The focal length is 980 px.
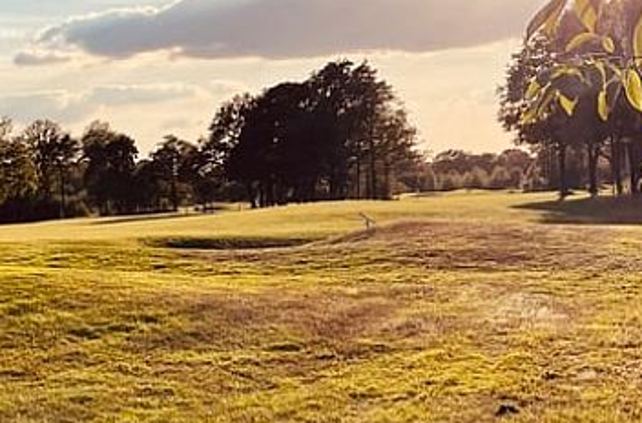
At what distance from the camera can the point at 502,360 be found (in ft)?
45.5

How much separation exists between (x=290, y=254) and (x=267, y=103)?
55.0m

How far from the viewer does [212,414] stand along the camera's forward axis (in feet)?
38.6

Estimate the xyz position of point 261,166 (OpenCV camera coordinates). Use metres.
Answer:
(-4.74, -3.57, 78.59)

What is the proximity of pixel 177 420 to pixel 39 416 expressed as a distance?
164 centimetres

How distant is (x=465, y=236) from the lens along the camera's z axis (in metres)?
27.9

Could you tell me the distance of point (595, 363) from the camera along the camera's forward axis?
1334 cm

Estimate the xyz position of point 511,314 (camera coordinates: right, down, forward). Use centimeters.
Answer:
(339, 183, 1734)

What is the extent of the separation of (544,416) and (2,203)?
6067 cm

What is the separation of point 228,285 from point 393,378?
775cm

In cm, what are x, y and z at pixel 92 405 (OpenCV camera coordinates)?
(-281, 239, 1206)

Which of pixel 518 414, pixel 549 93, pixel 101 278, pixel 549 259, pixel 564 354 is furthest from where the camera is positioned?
pixel 549 259

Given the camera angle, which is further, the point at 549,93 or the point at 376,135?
the point at 376,135

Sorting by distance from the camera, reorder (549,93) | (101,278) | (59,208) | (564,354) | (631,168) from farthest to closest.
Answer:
(59,208) → (631,168) → (101,278) → (564,354) → (549,93)

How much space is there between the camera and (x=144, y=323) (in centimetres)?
1606

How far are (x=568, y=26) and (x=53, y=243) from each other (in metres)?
25.5

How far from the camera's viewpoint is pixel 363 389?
41.7 feet

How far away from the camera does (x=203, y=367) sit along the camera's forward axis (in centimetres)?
1389

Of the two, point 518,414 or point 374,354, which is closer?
point 518,414

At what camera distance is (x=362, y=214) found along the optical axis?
38.2 metres

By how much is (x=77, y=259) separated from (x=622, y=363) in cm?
1483

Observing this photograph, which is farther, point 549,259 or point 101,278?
point 549,259

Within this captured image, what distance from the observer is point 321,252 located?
26043mm
